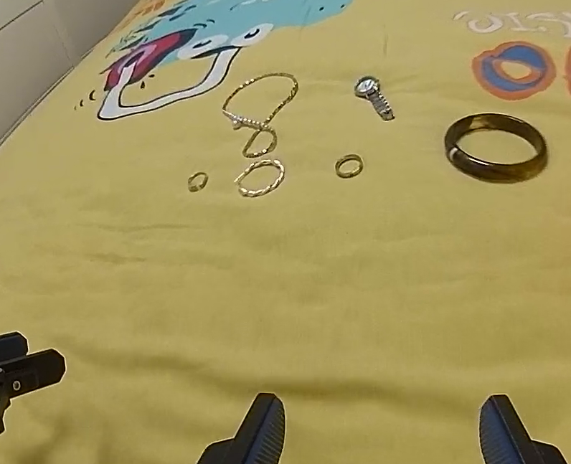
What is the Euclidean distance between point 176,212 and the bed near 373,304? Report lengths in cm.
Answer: 19.8 centimetres or so.
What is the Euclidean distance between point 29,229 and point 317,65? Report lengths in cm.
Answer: 37.8 centimetres or so.
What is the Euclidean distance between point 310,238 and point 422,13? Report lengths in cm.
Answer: 40.1 centimetres or so.
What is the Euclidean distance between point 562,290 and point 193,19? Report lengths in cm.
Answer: 84.8 centimetres or so.
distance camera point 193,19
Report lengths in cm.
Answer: Maybe 82.3 centimetres.
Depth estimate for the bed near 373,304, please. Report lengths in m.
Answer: Roughly 0.239 metres from the viewpoint.
